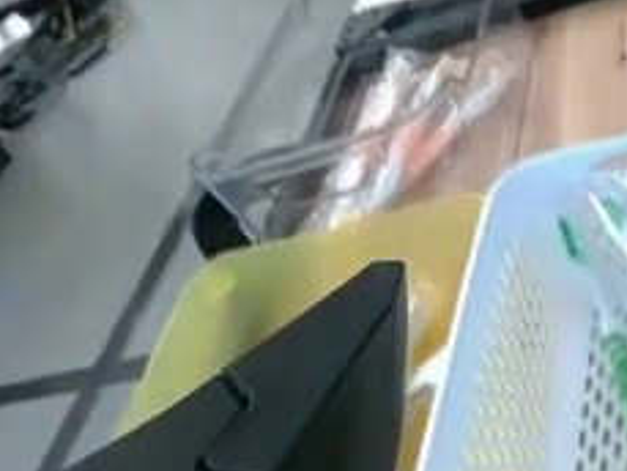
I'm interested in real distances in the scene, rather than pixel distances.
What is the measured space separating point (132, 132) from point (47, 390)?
1.210 m

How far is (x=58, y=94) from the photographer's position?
4053 millimetres

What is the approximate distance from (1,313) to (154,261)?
1.798ft

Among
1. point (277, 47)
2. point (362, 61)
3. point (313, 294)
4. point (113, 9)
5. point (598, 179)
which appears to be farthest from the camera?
point (113, 9)

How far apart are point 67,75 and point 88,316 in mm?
1943

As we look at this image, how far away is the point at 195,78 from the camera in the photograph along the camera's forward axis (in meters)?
3.411

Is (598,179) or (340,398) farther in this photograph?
(598,179)

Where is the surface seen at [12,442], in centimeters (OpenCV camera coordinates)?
(-68.5, 47.7, 227.9)

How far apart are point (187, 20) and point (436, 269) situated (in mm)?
3625

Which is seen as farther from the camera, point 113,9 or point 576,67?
point 113,9

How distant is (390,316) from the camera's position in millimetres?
92

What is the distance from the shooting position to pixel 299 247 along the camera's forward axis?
50.6cm

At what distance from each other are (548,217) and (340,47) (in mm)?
415

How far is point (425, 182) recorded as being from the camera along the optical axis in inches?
22.78

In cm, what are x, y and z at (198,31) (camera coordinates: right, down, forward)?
(-46.3, -84.9, 377.2)

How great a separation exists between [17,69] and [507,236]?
4036 millimetres

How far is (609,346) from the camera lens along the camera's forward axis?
0.401m

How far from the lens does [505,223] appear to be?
0.395 metres

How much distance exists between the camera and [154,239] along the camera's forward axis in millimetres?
2658

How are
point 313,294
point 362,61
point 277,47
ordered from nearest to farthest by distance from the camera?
point 313,294 → point 362,61 → point 277,47

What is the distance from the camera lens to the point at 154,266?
8.372ft

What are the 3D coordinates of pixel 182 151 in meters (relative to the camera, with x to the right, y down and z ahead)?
(-0.413, -0.276, 3.002)

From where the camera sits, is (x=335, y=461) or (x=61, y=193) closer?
(x=335, y=461)
